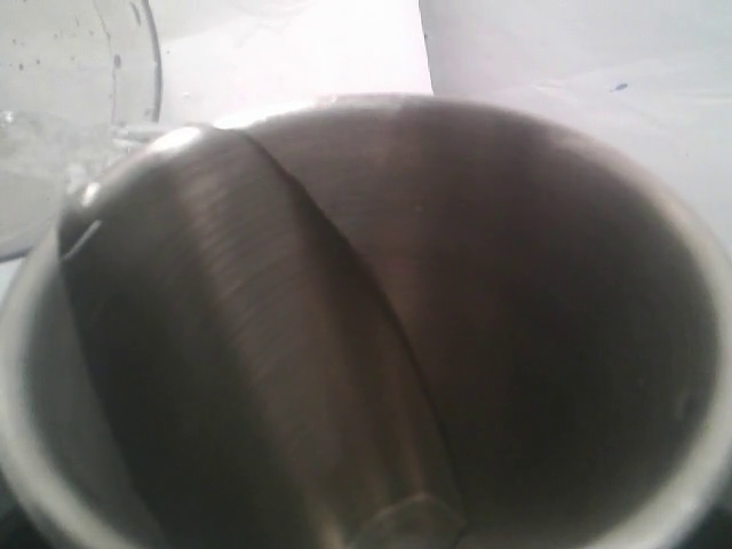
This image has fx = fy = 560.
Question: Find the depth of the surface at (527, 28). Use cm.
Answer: 54.1

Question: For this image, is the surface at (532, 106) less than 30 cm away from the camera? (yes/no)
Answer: No.

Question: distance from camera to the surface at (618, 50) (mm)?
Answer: 506

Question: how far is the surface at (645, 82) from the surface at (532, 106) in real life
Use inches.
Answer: 4.0

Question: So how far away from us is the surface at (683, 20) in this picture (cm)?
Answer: 47.1

